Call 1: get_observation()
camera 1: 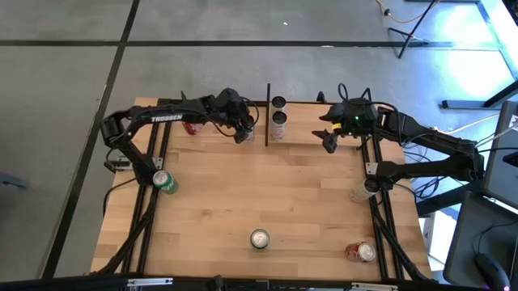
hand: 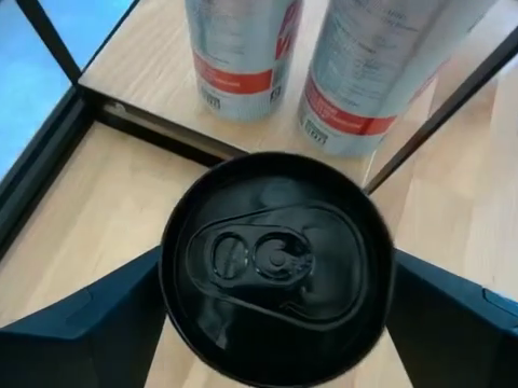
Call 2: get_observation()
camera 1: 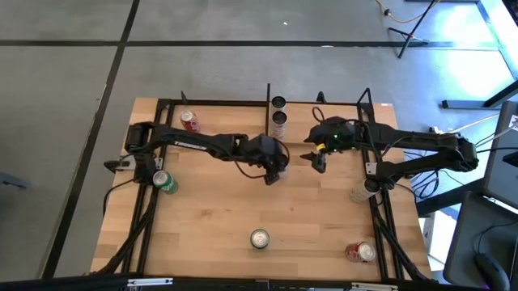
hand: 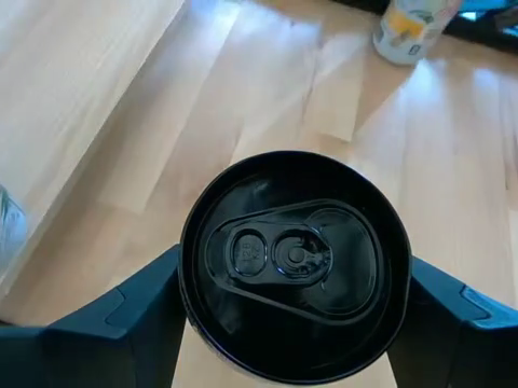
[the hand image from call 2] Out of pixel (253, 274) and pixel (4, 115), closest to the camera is pixel (253, 274).
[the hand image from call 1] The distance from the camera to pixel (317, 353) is 3.0 in.
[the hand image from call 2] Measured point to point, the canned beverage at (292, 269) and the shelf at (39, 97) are 9.1 in apart.
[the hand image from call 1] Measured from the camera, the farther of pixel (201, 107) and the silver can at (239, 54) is pixel (201, 107).
